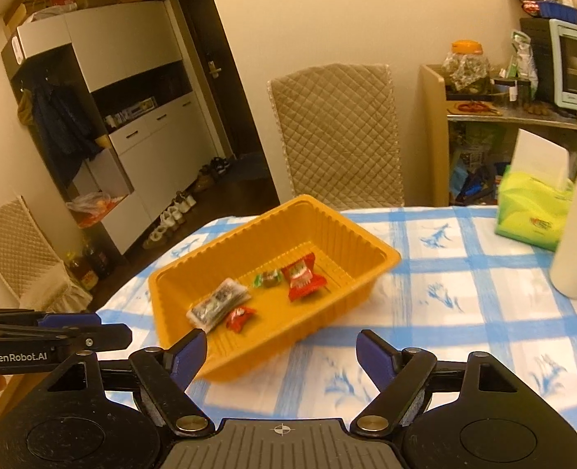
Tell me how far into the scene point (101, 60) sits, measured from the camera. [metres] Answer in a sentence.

In this image, the depth of point (101, 60) is roughly 1.713 m.

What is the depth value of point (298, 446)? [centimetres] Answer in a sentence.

The estimated depth of point (298, 446) from the camera is 4.8 cm.

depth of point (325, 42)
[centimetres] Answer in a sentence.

Point (325, 42) sits 102.4 cm from the camera.

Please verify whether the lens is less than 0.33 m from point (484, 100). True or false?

false

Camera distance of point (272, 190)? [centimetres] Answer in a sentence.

The camera is separated from point (272, 190) by 242.4 cm.

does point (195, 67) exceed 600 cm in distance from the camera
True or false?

false

